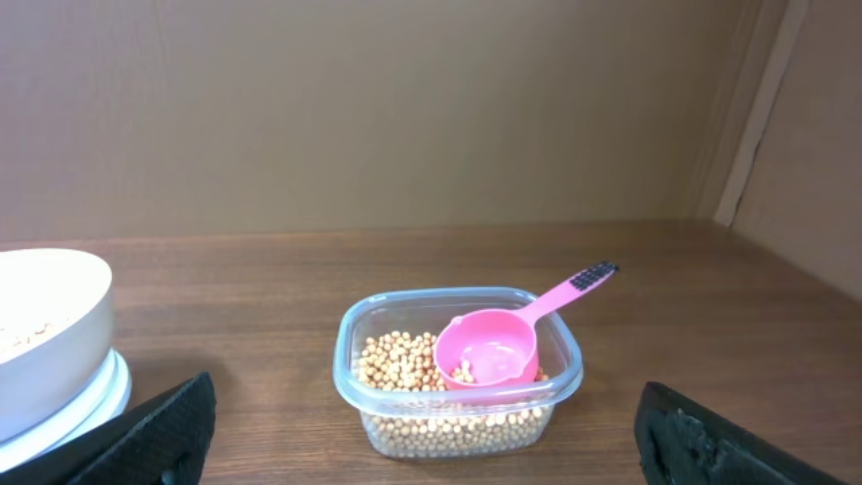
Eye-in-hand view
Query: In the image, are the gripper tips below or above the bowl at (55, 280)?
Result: below
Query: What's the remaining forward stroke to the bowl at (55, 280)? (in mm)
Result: around 220mm
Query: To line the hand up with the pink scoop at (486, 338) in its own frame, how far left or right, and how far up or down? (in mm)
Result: 45mm right, then 135mm down
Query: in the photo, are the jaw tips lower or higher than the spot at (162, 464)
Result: higher
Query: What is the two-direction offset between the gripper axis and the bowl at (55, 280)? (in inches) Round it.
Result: 11in left, then 4in down
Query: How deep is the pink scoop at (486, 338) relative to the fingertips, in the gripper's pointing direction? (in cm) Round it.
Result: around 20cm
